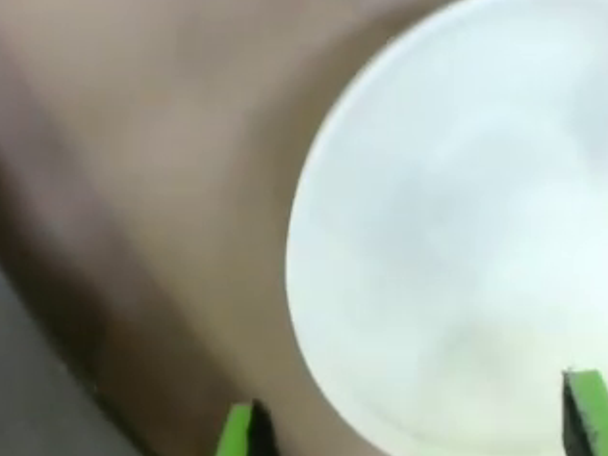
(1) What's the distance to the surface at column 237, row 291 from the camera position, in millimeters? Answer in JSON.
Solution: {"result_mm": 183}
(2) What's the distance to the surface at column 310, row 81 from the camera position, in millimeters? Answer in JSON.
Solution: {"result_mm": 166}
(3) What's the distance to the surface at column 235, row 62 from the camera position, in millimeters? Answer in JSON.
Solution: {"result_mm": 162}
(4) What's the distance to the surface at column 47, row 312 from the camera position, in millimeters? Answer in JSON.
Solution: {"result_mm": 177}
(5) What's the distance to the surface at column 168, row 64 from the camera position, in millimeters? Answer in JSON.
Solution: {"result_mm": 160}
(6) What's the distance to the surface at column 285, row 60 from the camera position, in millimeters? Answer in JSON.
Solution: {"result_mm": 163}
